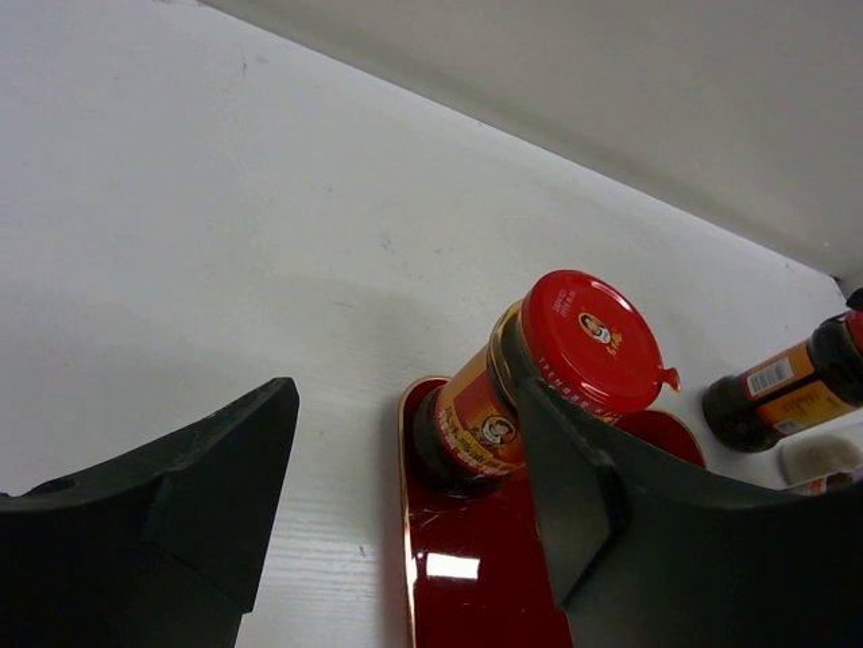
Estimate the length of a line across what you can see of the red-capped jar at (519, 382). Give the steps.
Actual size ≈ 12.9 cm
Edge pixels: (414, 439), (641, 317)
Size in pixels = √((641 - 414)² + (439 - 317)²) = 258 px
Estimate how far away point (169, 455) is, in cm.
8.9
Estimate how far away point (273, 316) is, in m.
0.31
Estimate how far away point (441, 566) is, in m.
0.27
